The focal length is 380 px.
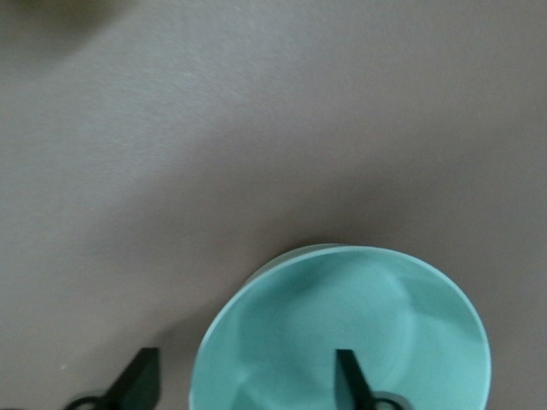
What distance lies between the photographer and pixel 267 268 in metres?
0.157

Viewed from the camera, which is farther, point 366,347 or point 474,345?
point 366,347

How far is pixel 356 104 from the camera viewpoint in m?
0.168

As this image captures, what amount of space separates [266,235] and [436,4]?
4.83 inches

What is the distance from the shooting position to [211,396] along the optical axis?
0.514 feet

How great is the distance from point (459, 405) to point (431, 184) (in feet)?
0.319

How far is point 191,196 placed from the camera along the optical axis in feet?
0.554

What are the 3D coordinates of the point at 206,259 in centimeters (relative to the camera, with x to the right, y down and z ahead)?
(-3.1, 2.5, 17.4)

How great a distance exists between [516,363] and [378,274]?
0.095m

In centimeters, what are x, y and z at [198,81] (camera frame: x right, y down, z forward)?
(-3.1, -5.1, 16.1)

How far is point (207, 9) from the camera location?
15.7cm

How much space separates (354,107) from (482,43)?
0.203 feet

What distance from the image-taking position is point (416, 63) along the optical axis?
16.7 centimetres

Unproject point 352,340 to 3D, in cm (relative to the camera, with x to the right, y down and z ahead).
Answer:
(3.9, 6.7, 18.6)

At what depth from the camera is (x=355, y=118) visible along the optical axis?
169 mm

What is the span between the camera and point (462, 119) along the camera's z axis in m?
0.173

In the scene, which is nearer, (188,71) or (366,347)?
(188,71)

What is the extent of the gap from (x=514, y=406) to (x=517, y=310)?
2.24 inches

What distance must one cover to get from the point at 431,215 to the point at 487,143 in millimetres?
41

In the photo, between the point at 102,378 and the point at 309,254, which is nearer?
the point at 309,254

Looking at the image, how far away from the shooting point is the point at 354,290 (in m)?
0.181
